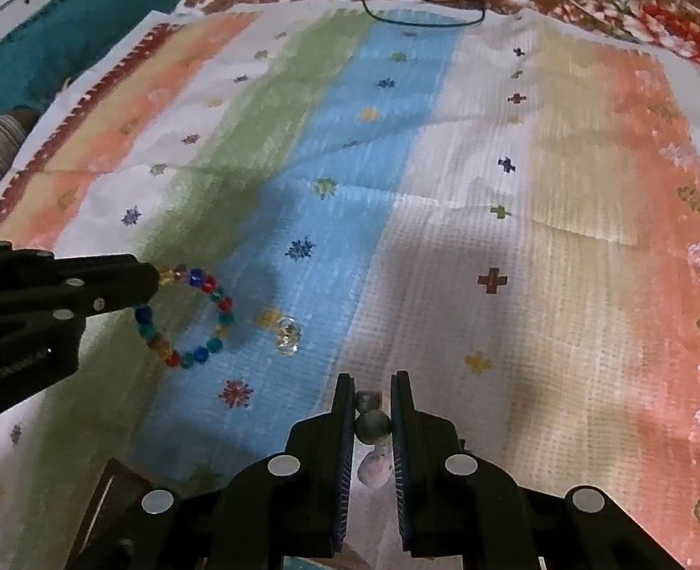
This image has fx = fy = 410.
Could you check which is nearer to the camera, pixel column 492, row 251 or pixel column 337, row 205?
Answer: pixel column 492, row 251
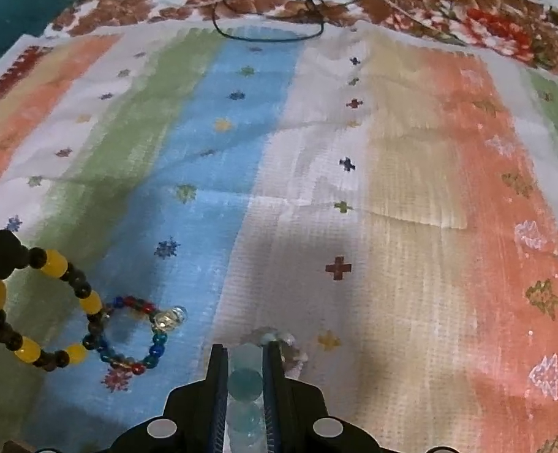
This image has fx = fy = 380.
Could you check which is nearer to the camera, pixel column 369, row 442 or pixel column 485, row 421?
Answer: pixel column 369, row 442
